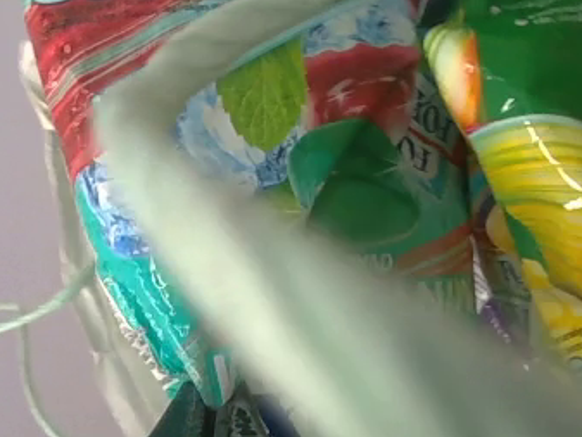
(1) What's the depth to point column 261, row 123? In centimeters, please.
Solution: 14 centimeters.
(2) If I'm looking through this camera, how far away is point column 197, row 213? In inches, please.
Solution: 5 inches.
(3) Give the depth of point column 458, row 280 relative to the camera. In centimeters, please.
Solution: 16 centimeters.
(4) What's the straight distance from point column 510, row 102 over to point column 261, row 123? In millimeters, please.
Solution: 51 millimeters.
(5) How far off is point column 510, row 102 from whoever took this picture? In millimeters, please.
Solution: 141 millimeters.
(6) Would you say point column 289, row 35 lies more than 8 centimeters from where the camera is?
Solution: Yes.
